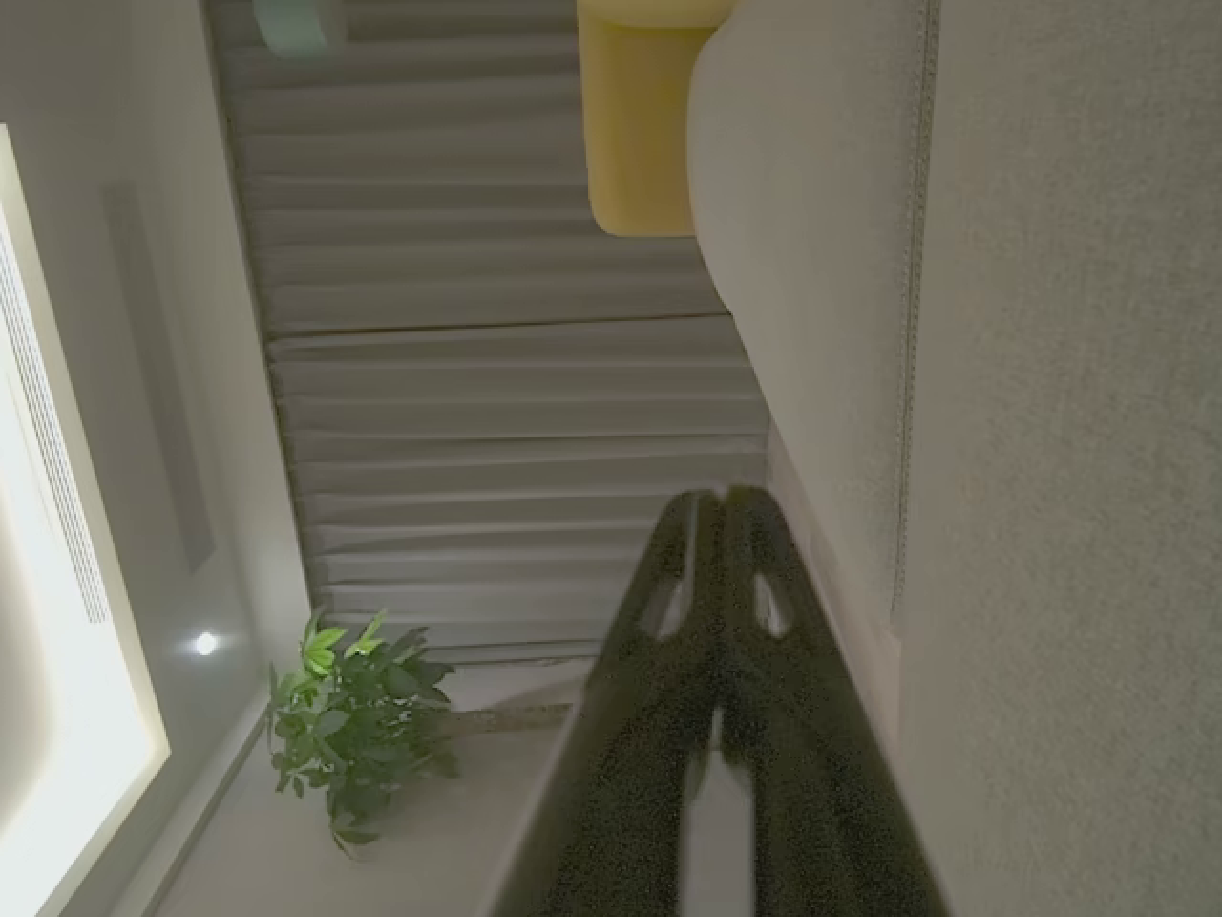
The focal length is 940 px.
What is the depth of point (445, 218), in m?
3.72
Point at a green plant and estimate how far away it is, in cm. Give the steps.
Position in the image: (356, 723)
Endpoints: (355, 627), (368, 841)
Span in the image = √((368 - 355)² + (841 - 627)²) = 214 px
Actual span ≈ 79.9 cm
Depth = focal length × actual span / span in the image = 940 × 79.9 / 214 = 351.0 cm
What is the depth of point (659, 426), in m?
4.06
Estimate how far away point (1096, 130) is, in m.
0.23
